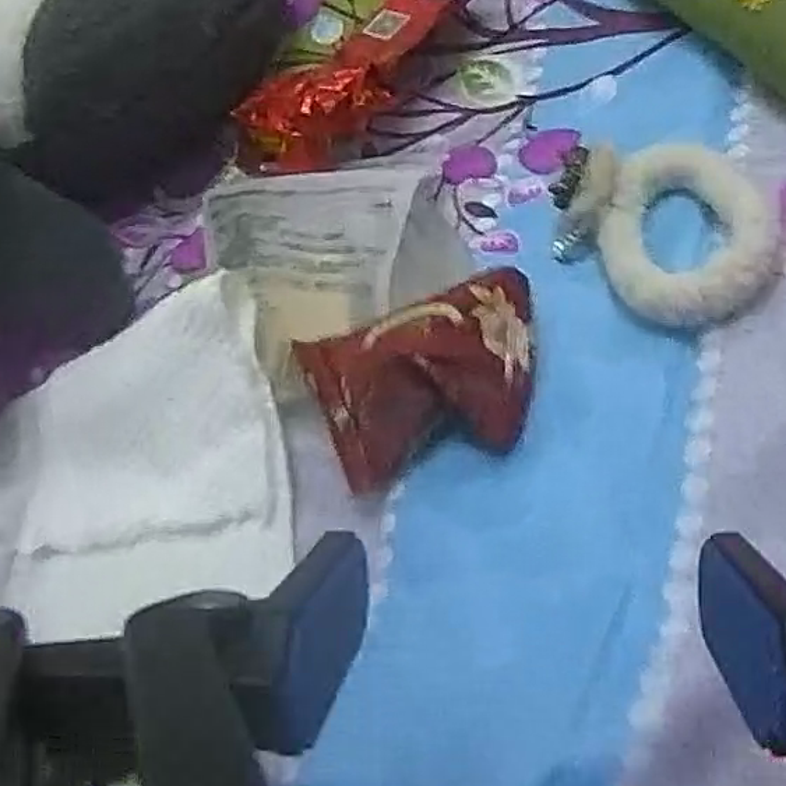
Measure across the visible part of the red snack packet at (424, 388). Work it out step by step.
True size: about 5.8 cm
Edge pixels: (329, 425), (534, 347)
Apparent size = sqrt((534 - 329)^2 + (425 - 347)^2) = 219 px
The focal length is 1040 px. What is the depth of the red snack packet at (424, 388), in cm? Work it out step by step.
Depth = focal length * true size / apparent size = 1040 * 5.8 / 219 = 27.5 cm
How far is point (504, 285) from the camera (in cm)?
28.3
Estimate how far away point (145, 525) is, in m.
0.281
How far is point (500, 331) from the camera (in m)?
0.276
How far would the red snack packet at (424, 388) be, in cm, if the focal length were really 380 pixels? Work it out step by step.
Depth = focal length * true size / apparent size = 380 * 5.8 / 219 = 10.1 cm
